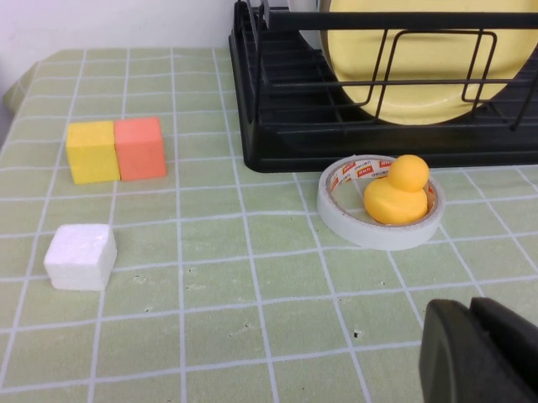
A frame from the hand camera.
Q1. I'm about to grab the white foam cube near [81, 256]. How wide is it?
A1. 4.5 cm

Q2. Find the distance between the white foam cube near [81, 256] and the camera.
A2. 32.2 cm

